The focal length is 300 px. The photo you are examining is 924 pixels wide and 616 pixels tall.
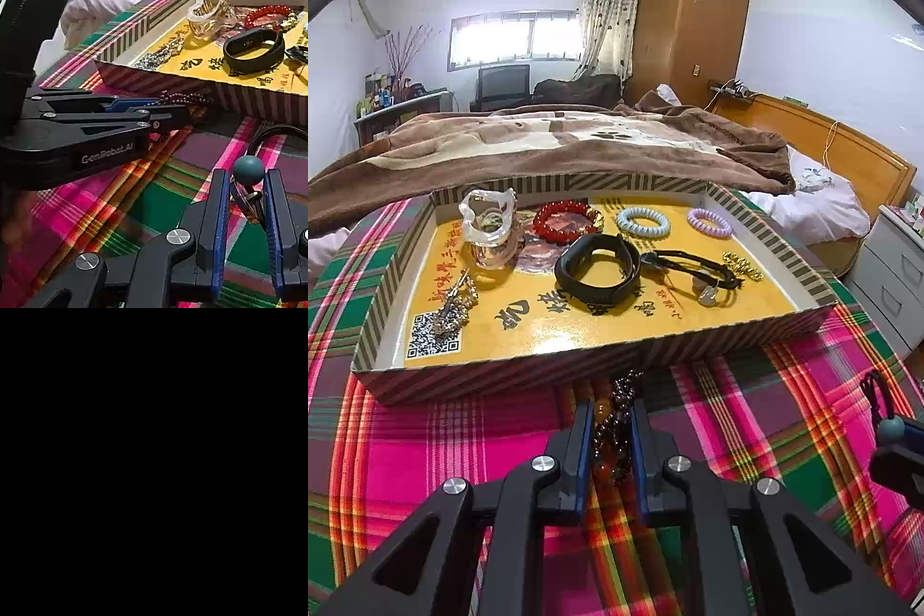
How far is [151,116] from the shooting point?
194mm

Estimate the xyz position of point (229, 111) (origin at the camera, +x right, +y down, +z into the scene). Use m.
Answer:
(0.063, -0.036, 0.240)

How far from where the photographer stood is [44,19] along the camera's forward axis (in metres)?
0.112

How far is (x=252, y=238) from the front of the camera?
0.548ft

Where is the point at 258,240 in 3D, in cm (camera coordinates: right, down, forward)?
(5.8, 5.3, 16.4)

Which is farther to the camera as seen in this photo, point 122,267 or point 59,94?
point 59,94

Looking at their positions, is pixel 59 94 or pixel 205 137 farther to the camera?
pixel 205 137

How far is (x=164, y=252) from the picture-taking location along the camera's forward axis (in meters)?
0.080

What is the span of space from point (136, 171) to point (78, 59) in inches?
9.77

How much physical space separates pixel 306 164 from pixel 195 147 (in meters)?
0.085

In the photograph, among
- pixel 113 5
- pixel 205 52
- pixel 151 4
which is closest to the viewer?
pixel 205 52

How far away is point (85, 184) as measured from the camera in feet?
0.788

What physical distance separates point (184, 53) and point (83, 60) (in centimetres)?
15.6

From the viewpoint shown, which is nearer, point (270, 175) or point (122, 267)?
point (122, 267)

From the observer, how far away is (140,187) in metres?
0.221

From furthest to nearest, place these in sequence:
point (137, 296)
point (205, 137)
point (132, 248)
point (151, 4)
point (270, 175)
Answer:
point (151, 4), point (205, 137), point (132, 248), point (270, 175), point (137, 296)

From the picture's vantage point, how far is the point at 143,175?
0.747 feet

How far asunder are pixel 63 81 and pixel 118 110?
0.658 feet

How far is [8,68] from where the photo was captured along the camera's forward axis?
113 mm

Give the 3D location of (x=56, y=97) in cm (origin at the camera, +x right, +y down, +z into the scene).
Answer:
(-6.8, -3.5, 19.3)

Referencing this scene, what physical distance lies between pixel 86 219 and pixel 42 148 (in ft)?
0.358

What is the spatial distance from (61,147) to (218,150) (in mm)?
132

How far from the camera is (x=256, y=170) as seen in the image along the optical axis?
0.114m
